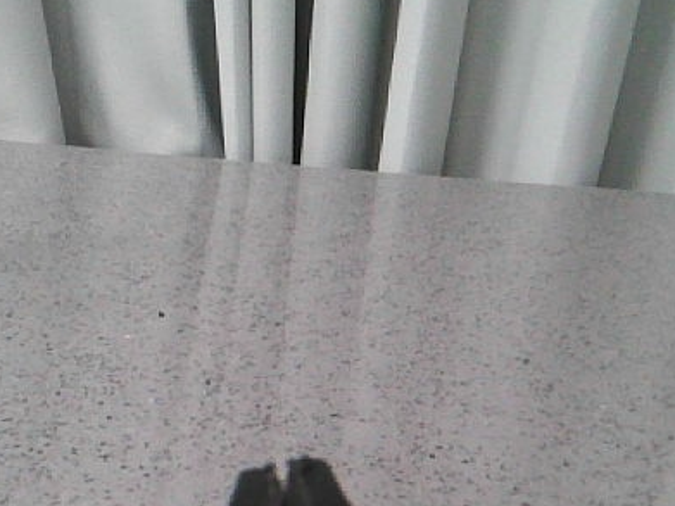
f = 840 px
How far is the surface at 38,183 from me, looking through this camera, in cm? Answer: 50.8 centimeters
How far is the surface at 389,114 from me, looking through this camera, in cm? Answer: 61.6 centimeters
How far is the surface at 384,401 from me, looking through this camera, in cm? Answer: 31.2 centimeters
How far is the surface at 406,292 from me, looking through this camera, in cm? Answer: 41.0 centimeters
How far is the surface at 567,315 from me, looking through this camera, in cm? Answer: 40.5 centimeters
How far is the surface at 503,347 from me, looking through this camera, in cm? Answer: 36.6 centimeters
